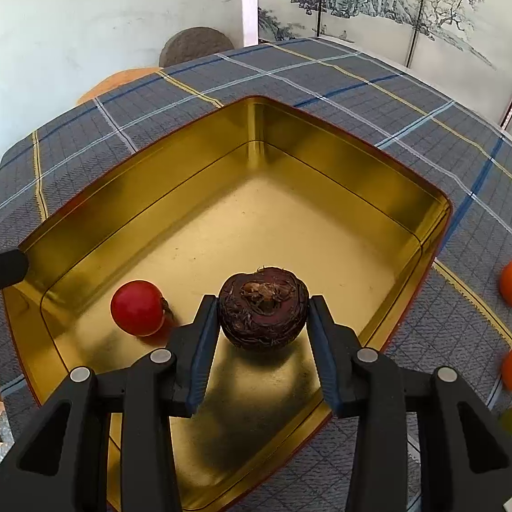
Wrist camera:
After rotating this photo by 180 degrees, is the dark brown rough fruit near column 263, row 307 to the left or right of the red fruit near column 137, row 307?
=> Left.
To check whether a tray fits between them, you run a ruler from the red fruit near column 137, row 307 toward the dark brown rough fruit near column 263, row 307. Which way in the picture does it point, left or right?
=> Right.
